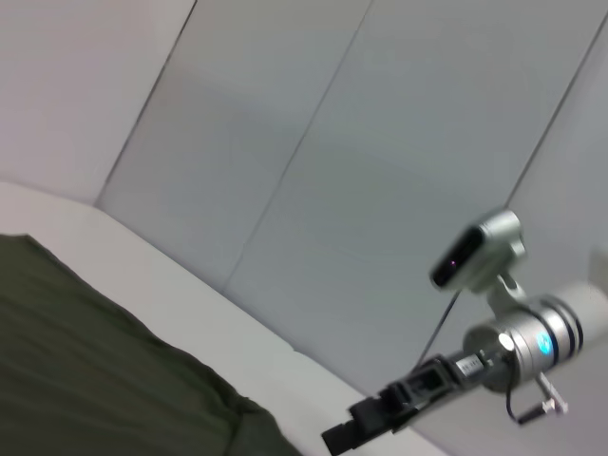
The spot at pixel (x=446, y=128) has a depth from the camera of 92.3 centimetres.
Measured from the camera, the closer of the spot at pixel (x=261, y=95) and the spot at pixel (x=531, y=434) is the spot at pixel (x=531, y=434).
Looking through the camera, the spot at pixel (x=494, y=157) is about 88.2 centimetres away.
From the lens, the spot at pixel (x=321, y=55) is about 104.7 centimetres away.
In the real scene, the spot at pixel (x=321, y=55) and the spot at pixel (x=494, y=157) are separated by 36.6 centimetres, point to point.
